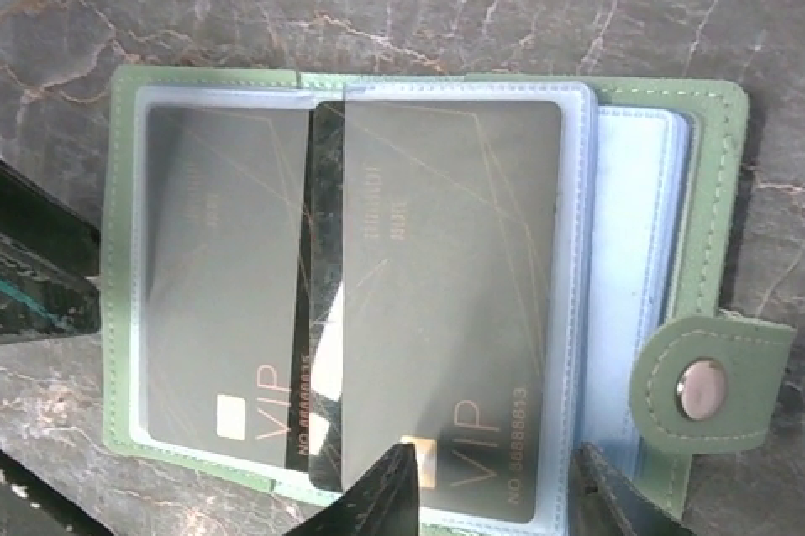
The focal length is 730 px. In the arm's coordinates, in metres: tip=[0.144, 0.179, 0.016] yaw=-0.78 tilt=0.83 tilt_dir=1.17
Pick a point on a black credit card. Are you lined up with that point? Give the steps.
Black credit card: pixel (442, 273)
Where the gripper would land if lowered straight down: (498, 453)
Offset right in the image ≈ -0.013 m
Offset up in the image ≈ 0.038 m
Image right, in the arm's axes = (cos(yaw), sin(yaw)) = (cos(-0.78), sin(-0.78)) = (0.711, -0.703)
Image up, in the arm's axes = (-sin(yaw), cos(yaw)) = (0.703, 0.711)
Move = offset right × image right + offset up × image up = -0.013 × (0.711, -0.703) + 0.038 × (0.703, 0.711) = (0.017, 0.036) m
New position = tip + move = (0.144, 0.179) + (0.017, 0.036) = (0.161, 0.215) m
Distance to move = √(0.017² + 0.036²) = 0.040 m
Lined up (within 0.02 m)? 0.040 ≥ 0.02, so no
